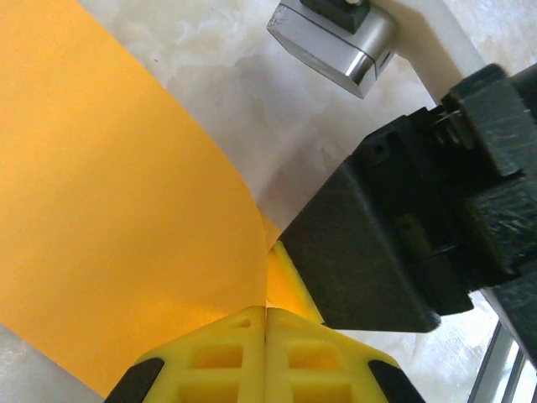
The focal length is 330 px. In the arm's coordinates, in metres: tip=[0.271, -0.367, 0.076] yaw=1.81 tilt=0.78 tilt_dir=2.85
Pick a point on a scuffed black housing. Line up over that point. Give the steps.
Scuffed black housing: pixel (377, 243)
Going straight down, the gripper lands at: (206, 305)
Error right in the picture ≈ 0.033 m
Error up in the picture ≈ 0.024 m
Picture right, in the arm's axes = (cos(yaw), sin(yaw)) = (cos(1.81), sin(1.81)) = (-0.237, 0.972)
Picture up, in the arm's axes = (-sin(yaw), cos(yaw)) = (-0.972, -0.237)
Move = error right · picture right + error up · picture up = 0.033 · (-0.237, 0.972) + 0.024 · (-0.972, -0.237) = (-0.031, 0.026) m
New position = tip + move = (0.271, -0.367) + (-0.031, 0.026) = (0.240, -0.341) m
Distance to move = √((-0.031)² + 0.026²) = 0.040 m
Already lined up (within 0.02 m)? 0.040 ≥ 0.02, so no
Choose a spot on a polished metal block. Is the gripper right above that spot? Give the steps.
Polished metal block: pixel (331, 38)
Going straight down, the gripper lands at: (206, 305)
Error right in the picture ≈ 0.016 m
Error up in the picture ≈ 0.089 m
Picture right, in the arm's axes = (cos(yaw), sin(yaw)) = (cos(1.81), sin(1.81)) = (-0.237, 0.972)
Picture up, in the arm's axes = (-sin(yaw), cos(yaw)) = (-0.972, -0.237)
Move = error right · picture right + error up · picture up = 0.016 · (-0.237, 0.972) + 0.089 · (-0.972, -0.237) = (-0.090, -0.006) m
New position = tip + move = (0.271, -0.367) + (-0.090, -0.006) = (0.181, -0.373) m
Distance to move = √((-0.090)² + (-0.006)²) = 0.090 m
Lined up (within 0.02 m)? 0.090 ≥ 0.02, so no
